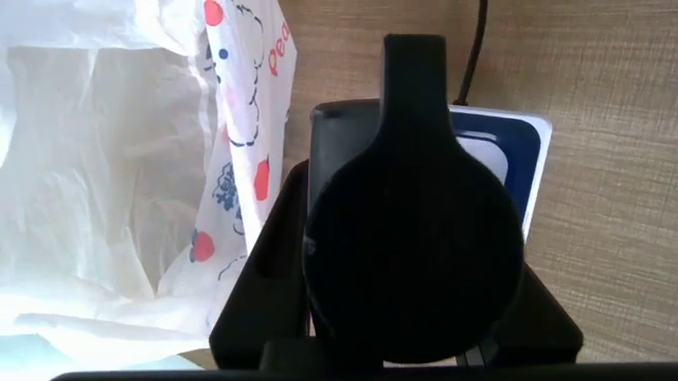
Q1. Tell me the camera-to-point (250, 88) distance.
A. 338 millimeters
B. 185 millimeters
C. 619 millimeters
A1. B

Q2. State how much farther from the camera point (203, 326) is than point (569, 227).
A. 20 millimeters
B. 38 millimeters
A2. B

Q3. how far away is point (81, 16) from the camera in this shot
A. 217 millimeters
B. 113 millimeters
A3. A

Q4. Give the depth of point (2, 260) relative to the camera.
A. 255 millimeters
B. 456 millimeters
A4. A

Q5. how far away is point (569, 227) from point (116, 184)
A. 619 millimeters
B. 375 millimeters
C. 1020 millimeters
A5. B

